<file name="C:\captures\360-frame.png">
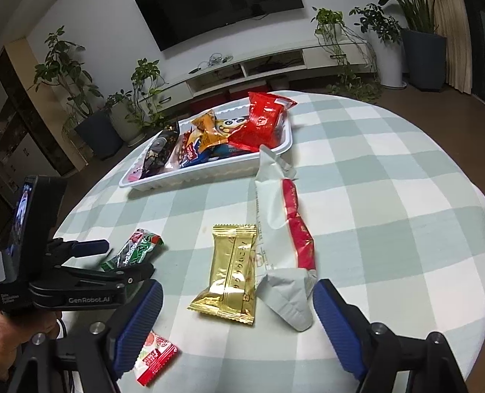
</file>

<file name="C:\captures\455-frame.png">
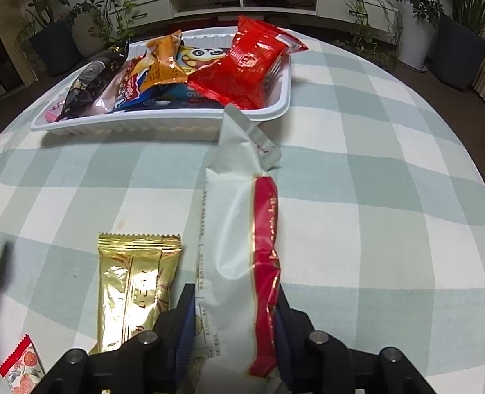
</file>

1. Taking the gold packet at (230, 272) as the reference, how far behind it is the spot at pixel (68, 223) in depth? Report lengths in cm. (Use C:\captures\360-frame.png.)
About 18.7 cm
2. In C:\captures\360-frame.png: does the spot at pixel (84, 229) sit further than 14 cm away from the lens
Yes
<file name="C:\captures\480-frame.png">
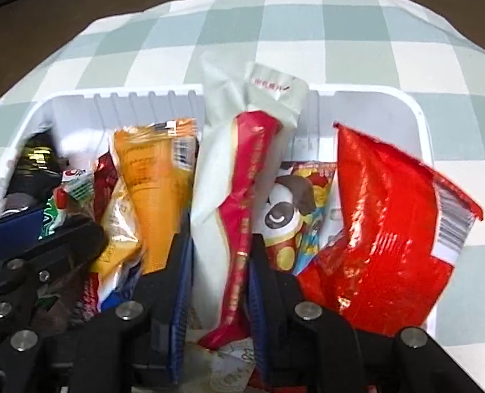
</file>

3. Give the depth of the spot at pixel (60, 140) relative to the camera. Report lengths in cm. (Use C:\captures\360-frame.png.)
About 213.9 cm
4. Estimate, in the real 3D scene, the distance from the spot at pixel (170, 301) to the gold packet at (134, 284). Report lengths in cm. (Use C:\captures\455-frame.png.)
About 2.1 cm
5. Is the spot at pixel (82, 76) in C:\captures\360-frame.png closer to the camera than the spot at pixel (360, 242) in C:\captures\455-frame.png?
No
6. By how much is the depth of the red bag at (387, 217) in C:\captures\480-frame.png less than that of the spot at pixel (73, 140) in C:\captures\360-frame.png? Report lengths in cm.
212.5 cm
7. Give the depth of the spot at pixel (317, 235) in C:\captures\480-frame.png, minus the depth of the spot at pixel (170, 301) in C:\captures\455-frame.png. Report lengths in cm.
4.0 cm
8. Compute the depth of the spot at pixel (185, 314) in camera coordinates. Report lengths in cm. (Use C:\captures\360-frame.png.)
About 17.1 cm
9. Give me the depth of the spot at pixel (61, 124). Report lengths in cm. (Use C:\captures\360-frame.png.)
About 210.9 cm
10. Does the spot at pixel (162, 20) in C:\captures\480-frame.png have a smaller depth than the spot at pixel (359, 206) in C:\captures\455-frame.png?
No
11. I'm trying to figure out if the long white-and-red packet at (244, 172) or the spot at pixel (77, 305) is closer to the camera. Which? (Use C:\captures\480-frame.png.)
The long white-and-red packet at (244, 172)
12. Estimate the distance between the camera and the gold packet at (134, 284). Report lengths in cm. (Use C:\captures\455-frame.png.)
About 11.4 cm
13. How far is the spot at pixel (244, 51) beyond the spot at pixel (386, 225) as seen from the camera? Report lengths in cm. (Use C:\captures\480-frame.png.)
About 13.9 cm
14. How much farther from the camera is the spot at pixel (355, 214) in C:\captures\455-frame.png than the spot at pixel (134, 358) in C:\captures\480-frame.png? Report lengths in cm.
7.9 cm
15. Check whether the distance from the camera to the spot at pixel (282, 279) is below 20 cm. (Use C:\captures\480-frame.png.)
Yes
